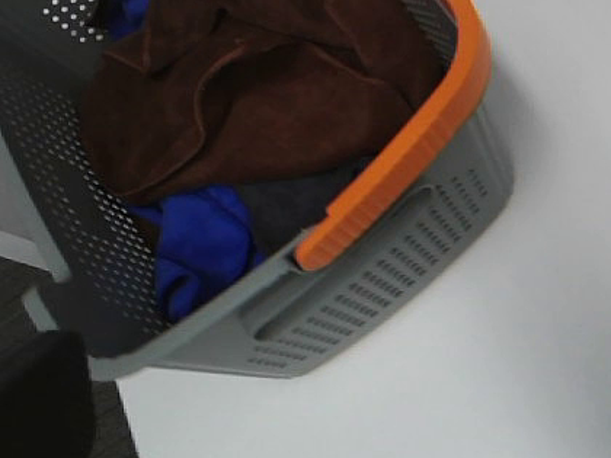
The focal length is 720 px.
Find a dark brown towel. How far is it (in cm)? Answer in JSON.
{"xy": [274, 64], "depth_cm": 50.5}
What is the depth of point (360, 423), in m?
0.478
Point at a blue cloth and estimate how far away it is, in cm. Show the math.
Position in the image: (205, 247)
Edges: (156, 263), (251, 236)
Span in pixels = sqrt((251 - 156)**2 + (263 - 236)**2) = 99 px
Physical span ~ 6.7 cm
Depth = focal length * physical span / span in pixels = 720 * 6.7 / 99 = 48.7 cm
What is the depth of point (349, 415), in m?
0.482
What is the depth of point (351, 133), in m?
0.462
